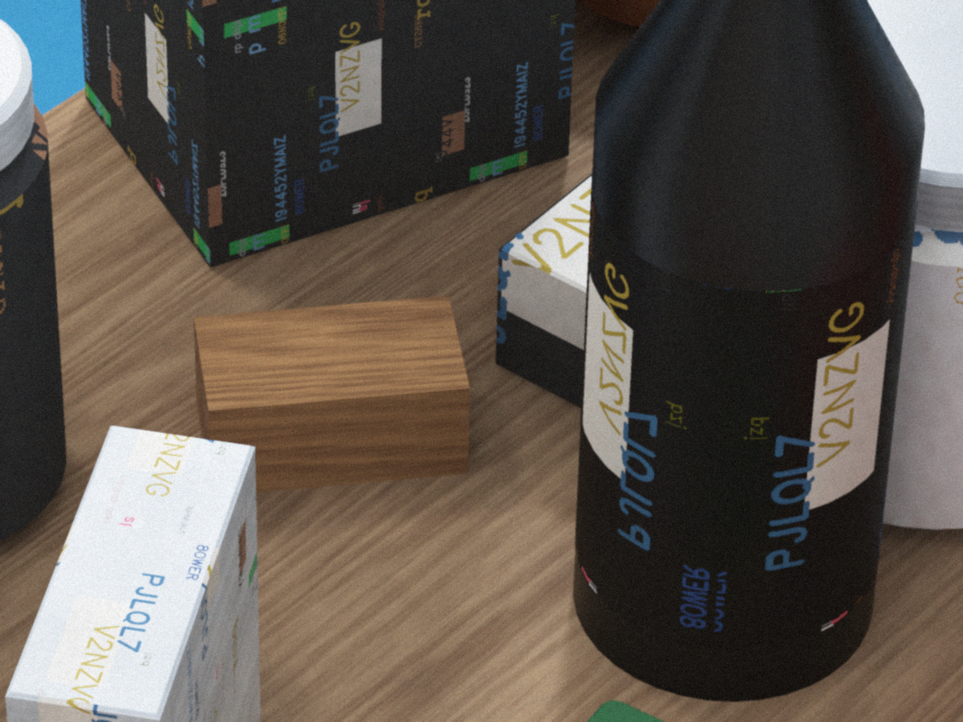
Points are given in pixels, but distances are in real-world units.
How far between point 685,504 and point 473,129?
17.5 cm

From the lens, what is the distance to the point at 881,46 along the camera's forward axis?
2.696ft

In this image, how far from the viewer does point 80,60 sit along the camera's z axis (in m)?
2.427

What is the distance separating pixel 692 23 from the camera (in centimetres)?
81.1

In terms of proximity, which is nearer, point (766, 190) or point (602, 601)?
point (766, 190)

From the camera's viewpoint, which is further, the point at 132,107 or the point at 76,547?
the point at 132,107

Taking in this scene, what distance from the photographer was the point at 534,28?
1002 millimetres

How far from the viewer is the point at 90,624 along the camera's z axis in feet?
2.629

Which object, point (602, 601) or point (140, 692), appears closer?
point (140, 692)

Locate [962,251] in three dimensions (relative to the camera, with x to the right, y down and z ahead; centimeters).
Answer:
(9.8, -2.2, 88.2)

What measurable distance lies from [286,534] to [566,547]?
0.198ft

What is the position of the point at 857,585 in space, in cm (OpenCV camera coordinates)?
(7.7, 4.6, 89.4)

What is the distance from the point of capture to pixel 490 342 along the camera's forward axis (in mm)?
982

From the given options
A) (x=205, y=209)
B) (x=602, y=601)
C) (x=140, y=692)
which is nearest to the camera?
(x=140, y=692)

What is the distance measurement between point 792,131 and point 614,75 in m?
0.043

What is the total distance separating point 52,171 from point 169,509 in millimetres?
218

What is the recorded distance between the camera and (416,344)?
94.3cm

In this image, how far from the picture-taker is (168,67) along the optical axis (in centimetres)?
98.3

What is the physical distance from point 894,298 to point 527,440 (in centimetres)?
13.5

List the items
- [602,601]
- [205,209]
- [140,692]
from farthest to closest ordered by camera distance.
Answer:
1. [205,209]
2. [602,601]
3. [140,692]

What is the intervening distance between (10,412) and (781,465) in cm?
16.4

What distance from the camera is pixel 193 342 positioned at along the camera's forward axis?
0.980 m

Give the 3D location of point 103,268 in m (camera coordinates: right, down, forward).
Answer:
(-0.087, -0.021, 1.000)
